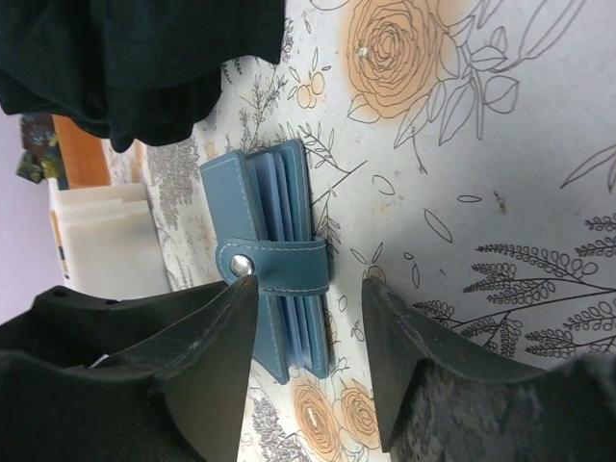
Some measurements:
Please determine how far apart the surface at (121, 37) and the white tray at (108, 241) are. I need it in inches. 9.1 inches
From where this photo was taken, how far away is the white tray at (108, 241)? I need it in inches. 14.3 inches
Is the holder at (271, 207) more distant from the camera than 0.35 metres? nope
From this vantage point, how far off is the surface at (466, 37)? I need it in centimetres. 10.5 centimetres
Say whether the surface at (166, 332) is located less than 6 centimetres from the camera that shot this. nope
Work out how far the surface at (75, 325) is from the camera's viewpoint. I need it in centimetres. 23.4 centimetres
